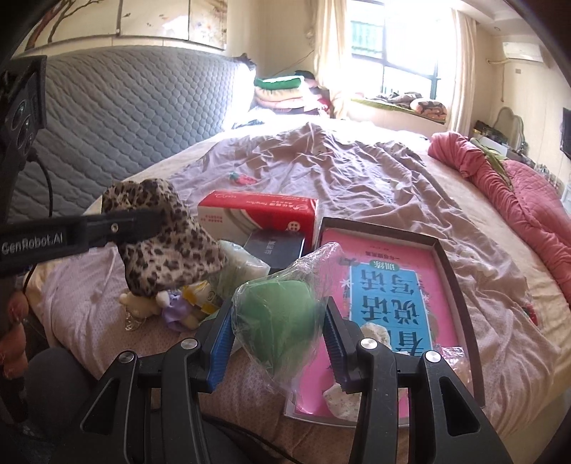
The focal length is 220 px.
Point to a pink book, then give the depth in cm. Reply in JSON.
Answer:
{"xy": [385, 296], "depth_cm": 27.0}

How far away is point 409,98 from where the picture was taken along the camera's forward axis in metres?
2.202

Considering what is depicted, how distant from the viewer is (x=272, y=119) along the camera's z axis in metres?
1.419

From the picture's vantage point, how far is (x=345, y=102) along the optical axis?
7.037ft

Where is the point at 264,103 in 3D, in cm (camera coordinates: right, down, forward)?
(-14.2, -122.2, 162.6)

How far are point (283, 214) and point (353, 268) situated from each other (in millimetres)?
129

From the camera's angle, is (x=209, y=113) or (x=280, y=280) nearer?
(x=280, y=280)

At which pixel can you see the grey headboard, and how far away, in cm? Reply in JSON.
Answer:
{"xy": [124, 124], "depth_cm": 53.9}

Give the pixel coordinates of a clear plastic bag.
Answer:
[278, 307]

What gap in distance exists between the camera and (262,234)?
291 mm

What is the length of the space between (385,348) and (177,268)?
0.121 m

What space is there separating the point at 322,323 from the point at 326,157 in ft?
2.076

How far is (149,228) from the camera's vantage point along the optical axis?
0.421 ft

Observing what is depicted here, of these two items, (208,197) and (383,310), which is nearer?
(383,310)

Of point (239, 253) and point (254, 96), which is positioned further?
point (254, 96)

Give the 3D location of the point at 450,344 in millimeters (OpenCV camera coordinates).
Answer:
(220, 131, 202)

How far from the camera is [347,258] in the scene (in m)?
0.327

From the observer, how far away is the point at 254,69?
4.830 ft

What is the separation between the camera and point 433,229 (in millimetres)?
391

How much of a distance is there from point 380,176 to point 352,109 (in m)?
2.386
